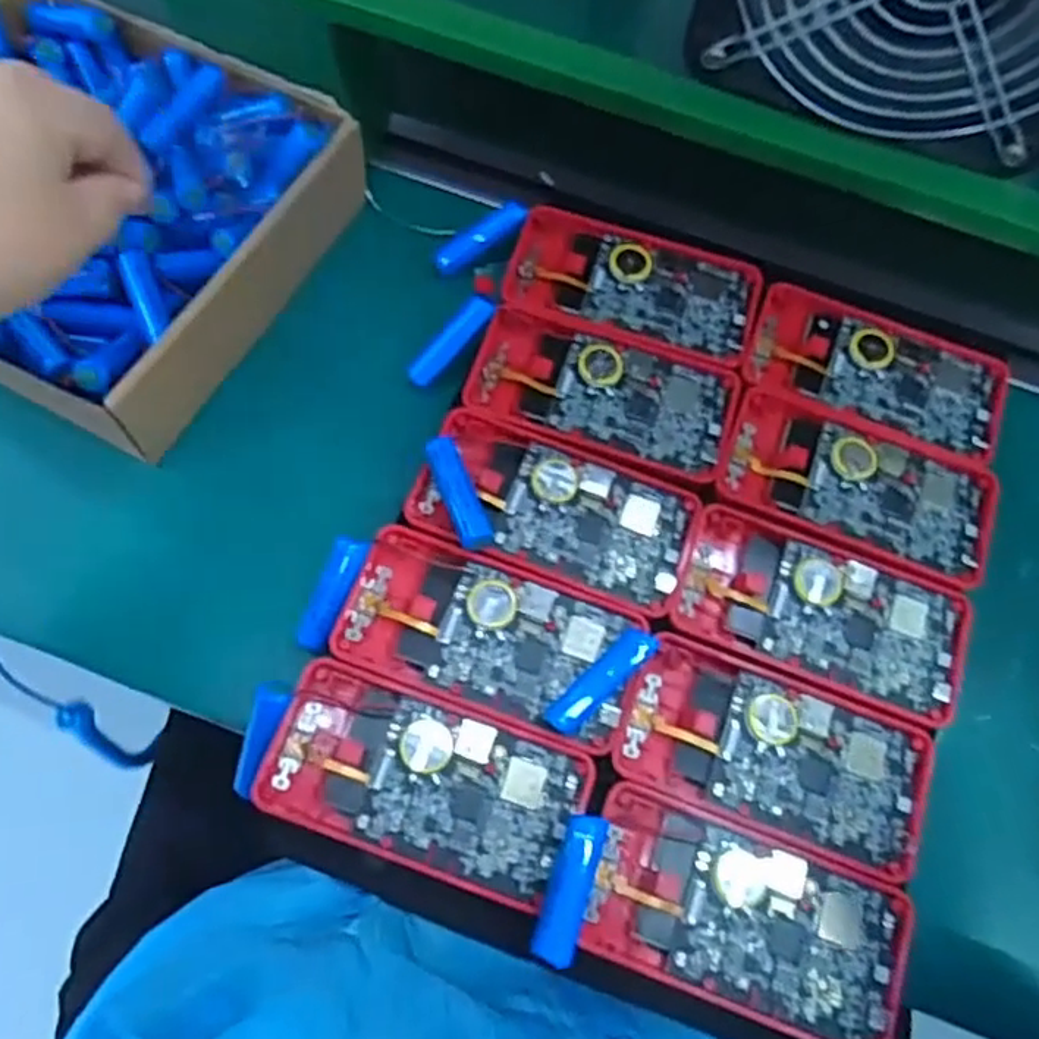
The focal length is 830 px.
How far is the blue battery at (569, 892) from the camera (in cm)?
31.2
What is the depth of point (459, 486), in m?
0.35
